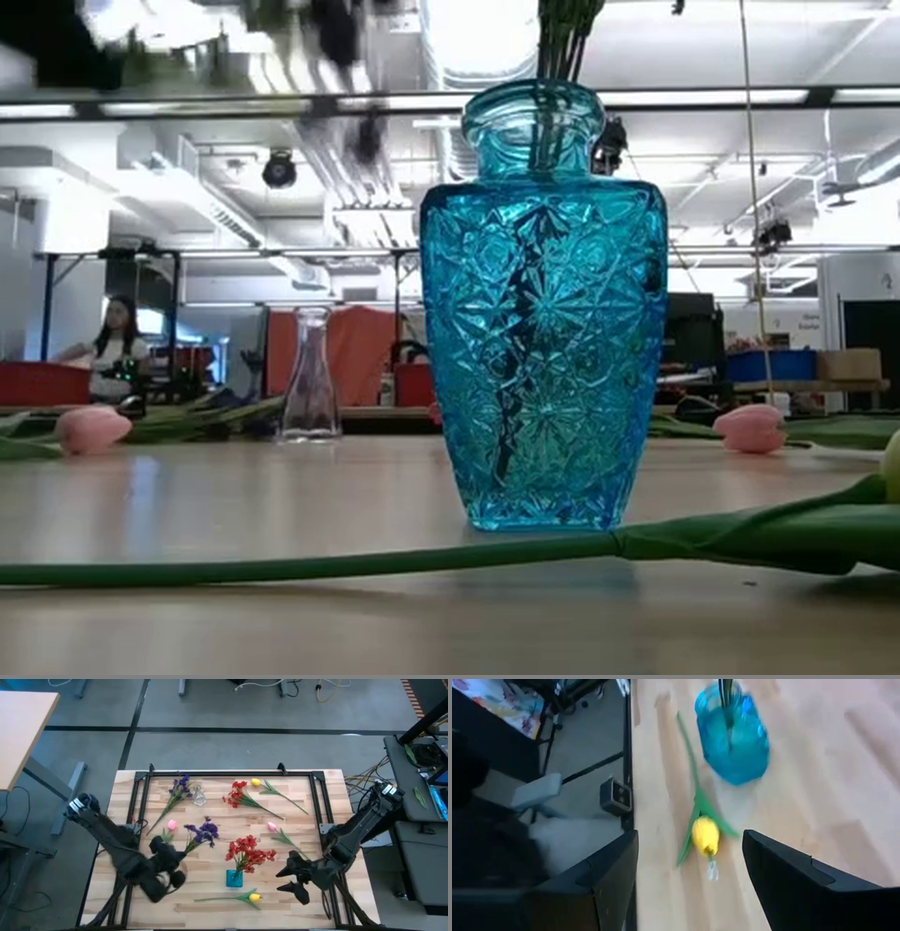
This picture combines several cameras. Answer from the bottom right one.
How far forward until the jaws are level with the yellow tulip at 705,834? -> 0.140 m
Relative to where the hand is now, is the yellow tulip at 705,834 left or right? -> right
